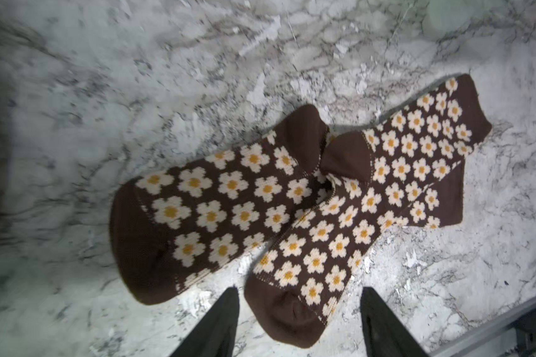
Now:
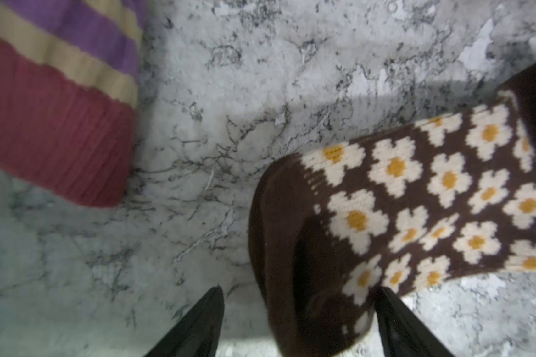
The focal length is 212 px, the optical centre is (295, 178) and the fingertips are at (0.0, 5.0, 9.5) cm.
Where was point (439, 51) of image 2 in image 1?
[232, 96]
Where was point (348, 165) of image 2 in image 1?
[163, 184]
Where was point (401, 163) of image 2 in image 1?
[197, 180]
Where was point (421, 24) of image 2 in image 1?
[216, 81]
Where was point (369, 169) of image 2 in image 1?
[178, 184]
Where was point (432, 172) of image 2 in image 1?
[220, 182]
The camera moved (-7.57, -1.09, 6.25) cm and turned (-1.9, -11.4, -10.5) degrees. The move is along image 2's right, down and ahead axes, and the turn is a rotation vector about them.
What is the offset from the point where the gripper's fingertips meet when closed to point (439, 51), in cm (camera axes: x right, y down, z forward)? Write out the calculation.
Match in image 1: (232, 96)
Lens distortion: small
Corrected for the turn = (232, 96) rotated by (1.9, 11.4, 10.5) degrees = (291, 84)
Shift in x = 291 − 439 = -148 px
Pixels from centre = 291 − 295 = -4 px
Depth = (focal length × move right − pixels from centre × move ahead) ÷ shift = (212 × (-7.57) − (-4) × 6.25) ÷ (-148) = (-1604.84 − (-25)) ÷ (-148) = -1579.84 ÷ (-148) = 10.7 cm
Right of the camera ≈ 7.3 cm
Down from the camera ≈ -6.1 cm
From the fingertips = (right, down, depth) − fingertips = (7.3, -6.1, 10.7) − (0.0, 5.0, 9.5) = (7.3, -11.1, 1.2) cm
If I closed now, would that point be between the fingertips? no
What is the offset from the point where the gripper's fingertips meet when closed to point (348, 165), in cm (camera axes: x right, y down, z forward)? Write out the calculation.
Match in image 1: (163, 184)
Lens distortion: small
Corrected for the turn = (163, 184) rotated by (1.9, 11.4, 10.5) degrees = (217, 158)
Shift in x = 217 − 348 = -131 px
Pixels from centre = 217 − 295 = -78 px
Depth = (focal length × move right − pixels from centre × move ahead) ÷ shift = (212 × (-7.57) − (-78) × 6.25) ÷ (-131) = (-1604.84 − (-487.5)) ÷ (-131) = -1117.34 ÷ (-131) = 8.5 cm
Right of the camera = (x − centre x) × depth ÷ focal length = (348 − 295) × 8.5 ÷ 212 = 2.1 cm
Down from the camera = (y − centre y) × depth ÷ focal length = (165 − 178) × 8.5 ÷ 212 = -0.5 cm
From the fingertips = (right, down, depth) − fingertips = (2.1, -0.5, 8.5) − (0.0, 5.0, 9.5) = (2.1, -5.5, -1.0) cm
If I closed now, would that point be between the fingertips? no
